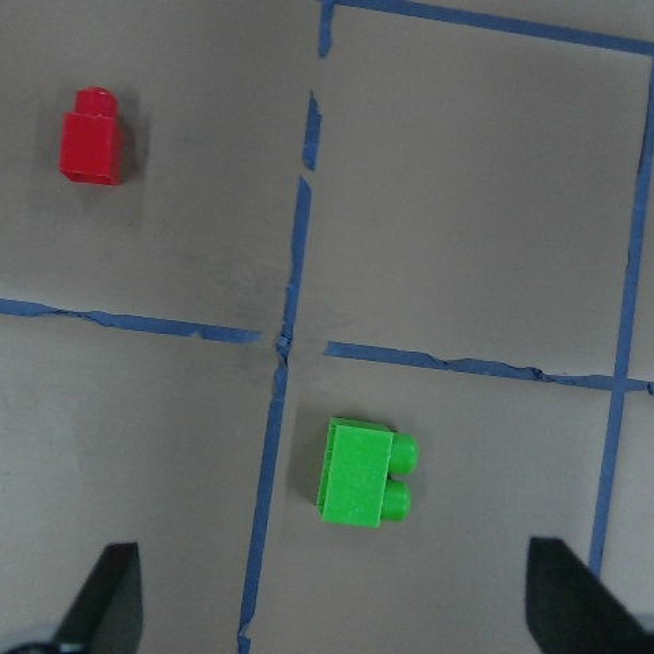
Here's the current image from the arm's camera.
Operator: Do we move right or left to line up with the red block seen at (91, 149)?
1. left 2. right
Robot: 1
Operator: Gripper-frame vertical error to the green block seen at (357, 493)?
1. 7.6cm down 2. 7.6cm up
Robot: 1
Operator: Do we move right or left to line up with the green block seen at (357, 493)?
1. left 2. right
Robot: 2
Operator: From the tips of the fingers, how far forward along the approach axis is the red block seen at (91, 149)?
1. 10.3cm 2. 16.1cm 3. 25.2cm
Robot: 3
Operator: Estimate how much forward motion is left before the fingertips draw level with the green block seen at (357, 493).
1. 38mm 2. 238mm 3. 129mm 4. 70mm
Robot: 2
